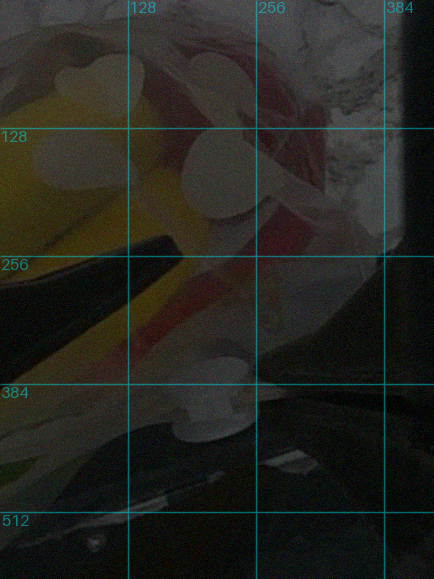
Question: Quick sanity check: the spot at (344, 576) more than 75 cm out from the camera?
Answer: No.

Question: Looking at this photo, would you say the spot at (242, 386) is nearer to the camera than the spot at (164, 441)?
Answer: Yes.

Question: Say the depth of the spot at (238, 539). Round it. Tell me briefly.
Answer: Roughly 13 cm from the viewpoint.

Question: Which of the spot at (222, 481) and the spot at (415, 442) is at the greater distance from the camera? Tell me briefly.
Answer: The spot at (222, 481).

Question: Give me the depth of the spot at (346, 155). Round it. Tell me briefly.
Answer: Approximately 37 cm.

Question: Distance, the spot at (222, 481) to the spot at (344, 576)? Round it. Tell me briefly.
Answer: I'd say 34 cm.

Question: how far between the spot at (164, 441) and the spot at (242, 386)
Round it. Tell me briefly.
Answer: Looks like 29 cm.

